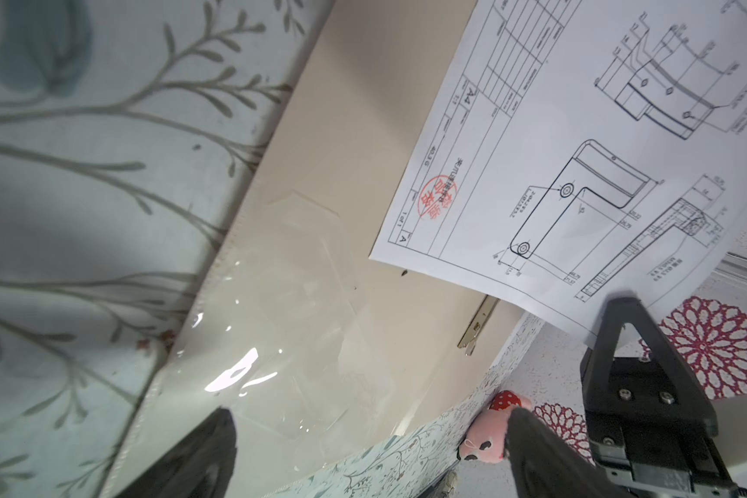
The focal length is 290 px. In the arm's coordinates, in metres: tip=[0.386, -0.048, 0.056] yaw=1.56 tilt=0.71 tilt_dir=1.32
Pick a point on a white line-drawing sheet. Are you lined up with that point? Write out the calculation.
White line-drawing sheet: pixel (580, 191)
Where the gripper would land if it went straight down: (288, 320)
Offset right in the image ≈ 0.171 m
Offset up in the image ≈ 0.026 m
Image right, in the arm's axes = (cos(yaw), sin(yaw)) = (cos(1.56), sin(1.56)) = (0.011, 1.000)
Image up, in the arm's axes = (-sin(yaw), cos(yaw)) = (-1.000, 0.011)
Move = offset right · image right + offset up · image up = 0.171 · (0.011, 1.000) + 0.026 · (-1.000, 0.011) = (-0.024, 0.171) m
Target = tip + move = (0.386, -0.048) + (-0.024, 0.171) = (0.362, 0.123) m
Length of the move = √((-0.024)² + 0.171²) = 0.173 m
Lined up (within 0.02 m)? 0.173 ≥ 0.02, so no
